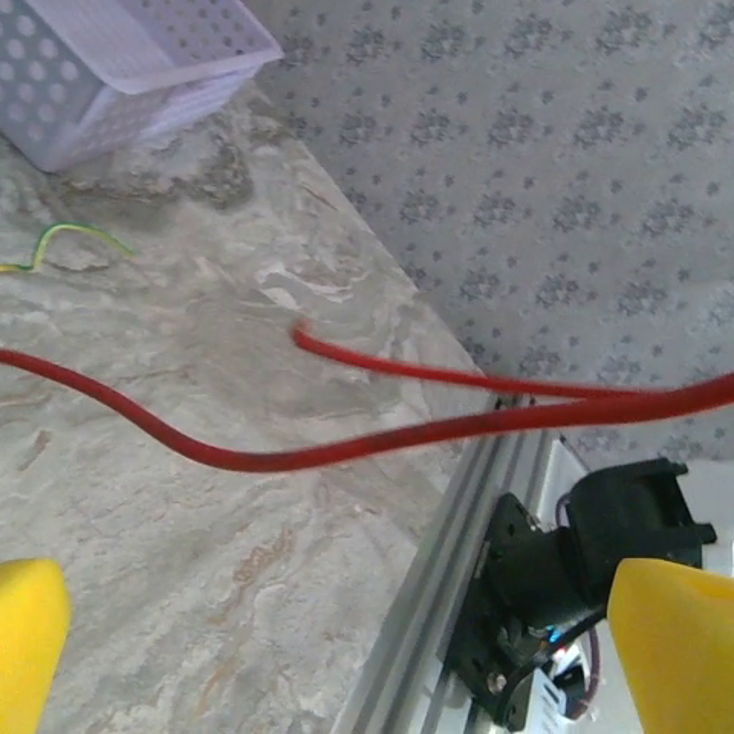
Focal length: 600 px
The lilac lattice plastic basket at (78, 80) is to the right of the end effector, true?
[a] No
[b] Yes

a

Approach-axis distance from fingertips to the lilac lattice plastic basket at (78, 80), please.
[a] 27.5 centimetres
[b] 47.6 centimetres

a

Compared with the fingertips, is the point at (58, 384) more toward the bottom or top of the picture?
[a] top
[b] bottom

a

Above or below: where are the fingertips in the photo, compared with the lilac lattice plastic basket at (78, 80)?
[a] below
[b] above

a

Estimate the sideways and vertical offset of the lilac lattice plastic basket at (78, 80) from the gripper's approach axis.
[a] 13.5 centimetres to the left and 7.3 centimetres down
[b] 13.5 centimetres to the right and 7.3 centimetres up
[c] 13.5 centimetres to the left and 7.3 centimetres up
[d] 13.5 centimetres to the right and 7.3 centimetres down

c

